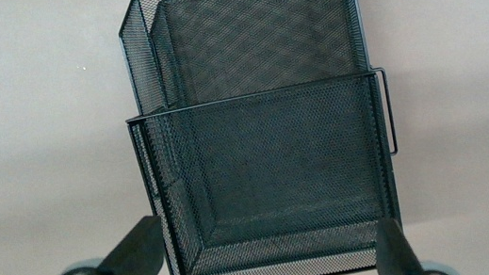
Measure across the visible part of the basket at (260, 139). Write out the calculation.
Real span ≈ 25.1 cm
Edges: (137, 155), (381, 103)
Span in the image = sqrt((381 - 137)^2 + (155 - 103)^2) = 249 px
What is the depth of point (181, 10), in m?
0.487
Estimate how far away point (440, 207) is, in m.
0.515
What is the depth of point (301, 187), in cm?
51.3
